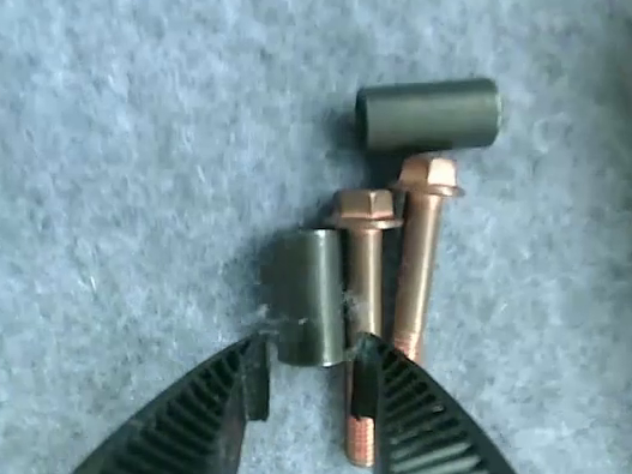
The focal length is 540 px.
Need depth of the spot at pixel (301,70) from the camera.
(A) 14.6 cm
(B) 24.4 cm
(A) 14.6 cm
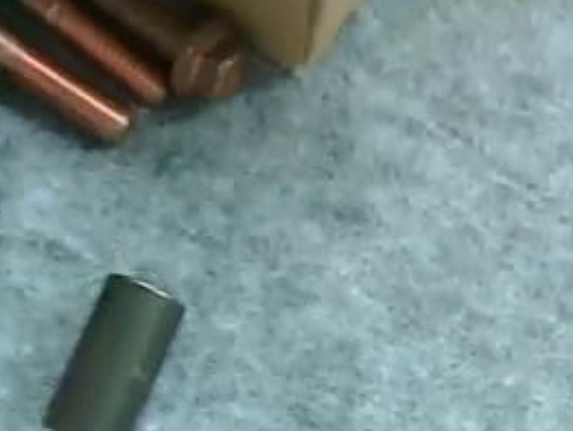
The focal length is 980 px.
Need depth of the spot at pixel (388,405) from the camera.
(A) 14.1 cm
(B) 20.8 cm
(B) 20.8 cm
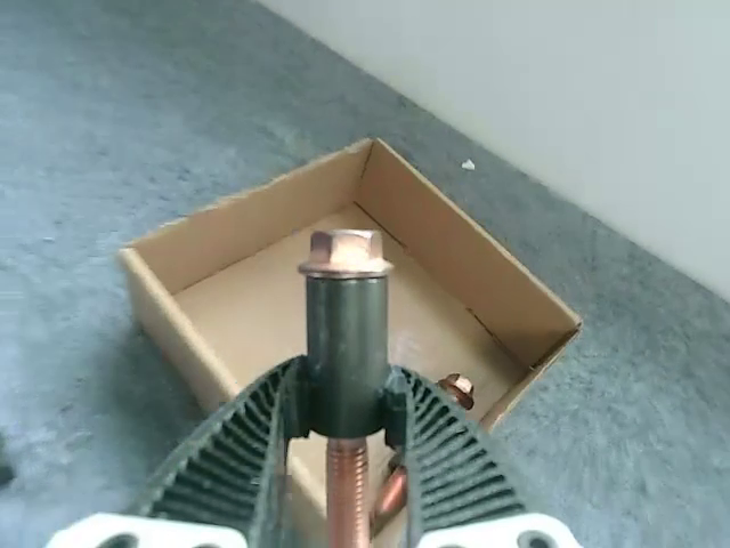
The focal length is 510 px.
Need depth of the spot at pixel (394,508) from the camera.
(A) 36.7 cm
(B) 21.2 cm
(B) 21.2 cm
